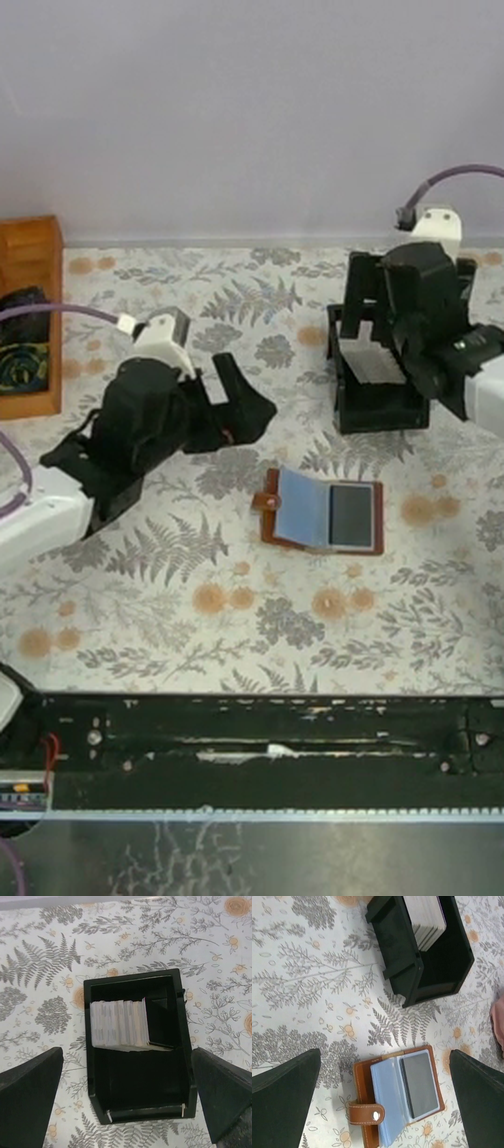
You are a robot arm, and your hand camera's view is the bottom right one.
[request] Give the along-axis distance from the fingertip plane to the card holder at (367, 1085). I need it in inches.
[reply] 1.3 in.
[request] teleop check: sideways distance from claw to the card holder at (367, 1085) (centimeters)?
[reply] 2.3 cm to the left.
